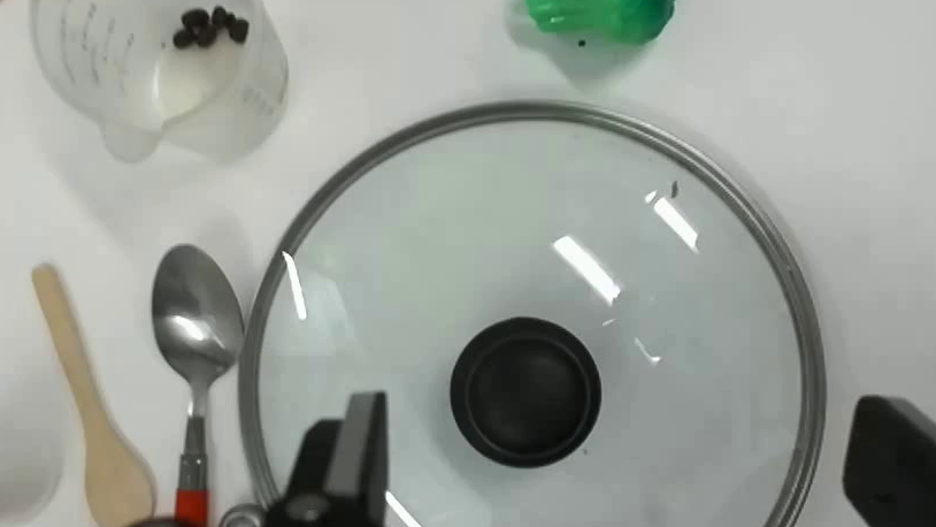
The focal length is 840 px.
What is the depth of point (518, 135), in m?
0.377
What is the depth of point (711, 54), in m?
0.372
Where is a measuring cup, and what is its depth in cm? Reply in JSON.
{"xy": [163, 29], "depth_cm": 38.4}
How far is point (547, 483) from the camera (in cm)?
36.9
